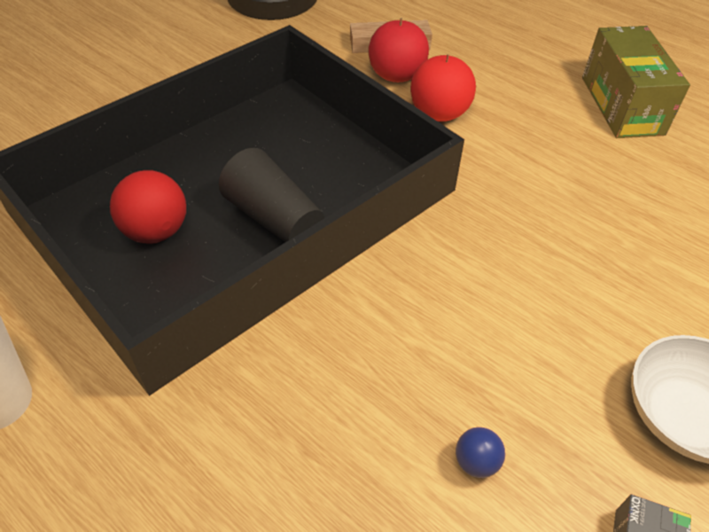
**Question:** Does the ball near (480, 452) sit beyond the 900mm mark from the camera? True or false?
**Answer:** False

**Question:** Compute the norm of the vector from the ball near (480, 452) to the cup near (268, 194). In millimeters, please. Use a full sentence.
**Answer:** The Euclidean distance from the ball near (480, 452) to the cup near (268, 194) measures 321mm.

**Question:** Could you estimate how far the cup near (268, 194) is from the camera? In millimeters, please. Use a full sentence.
**Answer:** Seen from the camera, the cup near (268, 194) lies at a depth of 655mm.

